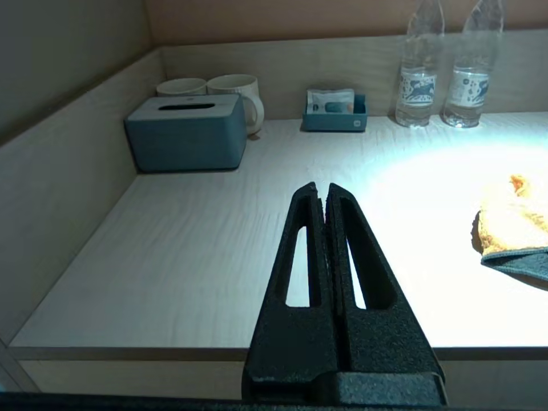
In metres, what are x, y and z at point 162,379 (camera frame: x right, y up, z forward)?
(-0.104, -0.163, 0.347)

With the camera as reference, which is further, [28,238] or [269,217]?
[269,217]

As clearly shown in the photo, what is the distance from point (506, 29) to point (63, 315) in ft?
2.59

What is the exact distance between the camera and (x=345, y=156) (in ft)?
1.96

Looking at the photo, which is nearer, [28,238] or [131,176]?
[28,238]

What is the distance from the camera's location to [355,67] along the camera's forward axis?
676 mm

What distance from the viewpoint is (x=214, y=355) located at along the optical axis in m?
0.32

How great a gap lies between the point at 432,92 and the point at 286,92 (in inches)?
10.38

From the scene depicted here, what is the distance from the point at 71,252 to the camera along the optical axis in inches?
16.83

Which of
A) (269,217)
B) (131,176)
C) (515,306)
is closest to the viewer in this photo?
(515,306)

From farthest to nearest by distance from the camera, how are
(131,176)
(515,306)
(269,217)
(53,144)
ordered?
(131,176)
(269,217)
(53,144)
(515,306)

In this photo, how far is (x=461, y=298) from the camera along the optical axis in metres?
0.34

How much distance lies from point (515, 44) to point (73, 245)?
0.75 m

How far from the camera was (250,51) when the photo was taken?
0.67 metres

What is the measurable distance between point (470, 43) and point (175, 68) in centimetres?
51.1

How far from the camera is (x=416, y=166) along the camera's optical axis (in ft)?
1.81

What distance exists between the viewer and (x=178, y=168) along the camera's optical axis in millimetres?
576

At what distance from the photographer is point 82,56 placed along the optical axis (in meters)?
0.48

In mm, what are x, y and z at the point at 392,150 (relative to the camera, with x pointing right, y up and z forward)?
(194, 90, 601)

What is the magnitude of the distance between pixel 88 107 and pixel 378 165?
0.41m

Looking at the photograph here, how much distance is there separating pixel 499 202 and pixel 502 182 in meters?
0.03

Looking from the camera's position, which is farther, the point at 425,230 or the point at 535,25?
the point at 535,25

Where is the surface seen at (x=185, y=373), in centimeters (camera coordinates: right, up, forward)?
(-8.1, -15.4, 33.9)
